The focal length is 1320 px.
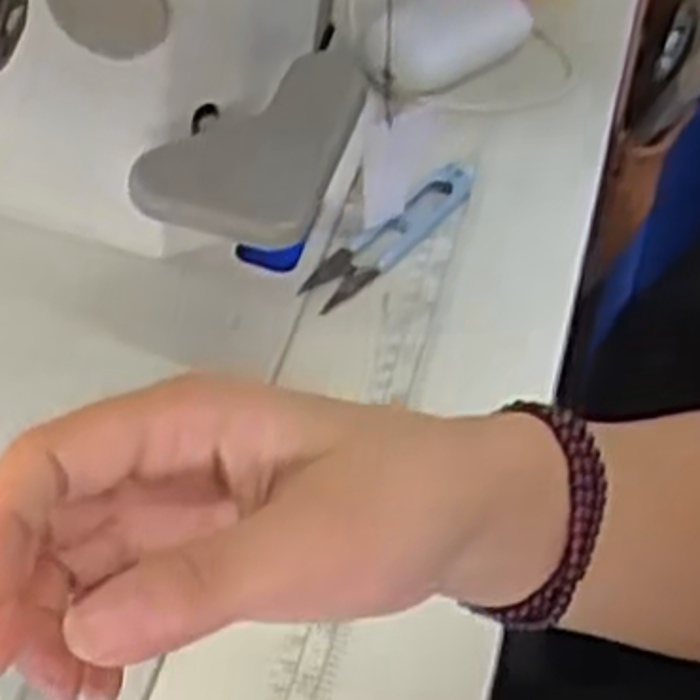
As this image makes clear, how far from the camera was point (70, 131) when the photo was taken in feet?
1.795

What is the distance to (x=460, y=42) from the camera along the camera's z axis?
26.24 inches

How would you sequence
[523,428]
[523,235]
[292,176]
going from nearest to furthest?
[523,428], [292,176], [523,235]

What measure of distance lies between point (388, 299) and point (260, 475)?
0.291 meters

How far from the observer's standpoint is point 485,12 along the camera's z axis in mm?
680

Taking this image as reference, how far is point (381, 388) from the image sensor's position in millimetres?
557

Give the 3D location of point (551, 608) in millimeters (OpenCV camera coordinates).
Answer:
(52, 67, 353)

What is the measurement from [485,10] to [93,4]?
0.903 ft

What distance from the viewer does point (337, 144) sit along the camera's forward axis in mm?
523

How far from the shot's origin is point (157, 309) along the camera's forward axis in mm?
559

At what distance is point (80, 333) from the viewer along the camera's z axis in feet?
1.806

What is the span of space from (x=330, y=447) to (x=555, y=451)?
2.95 inches

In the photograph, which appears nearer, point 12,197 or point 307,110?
point 307,110

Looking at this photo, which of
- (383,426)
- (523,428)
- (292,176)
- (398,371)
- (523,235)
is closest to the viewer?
(383,426)

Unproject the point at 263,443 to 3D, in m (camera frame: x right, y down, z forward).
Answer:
(-0.019, 0.020, 0.288)

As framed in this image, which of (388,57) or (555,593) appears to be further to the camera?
(388,57)

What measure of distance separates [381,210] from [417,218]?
17mm

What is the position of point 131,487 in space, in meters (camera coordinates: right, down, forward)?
(-0.048, 0.030, 0.292)

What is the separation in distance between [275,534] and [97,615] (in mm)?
39

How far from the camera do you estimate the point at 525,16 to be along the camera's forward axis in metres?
0.685

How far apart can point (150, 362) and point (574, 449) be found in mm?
253

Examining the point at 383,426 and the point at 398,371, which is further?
the point at 398,371

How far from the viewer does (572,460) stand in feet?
1.124
